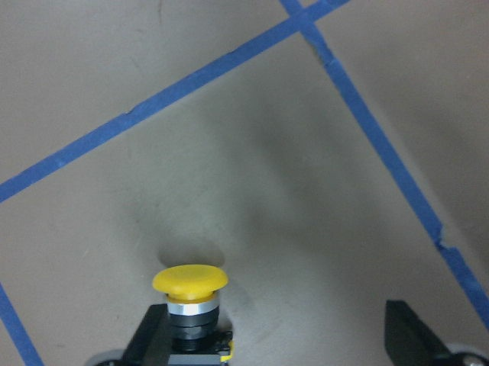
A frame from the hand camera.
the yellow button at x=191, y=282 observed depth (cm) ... 17.1
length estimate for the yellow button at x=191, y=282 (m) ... 0.037
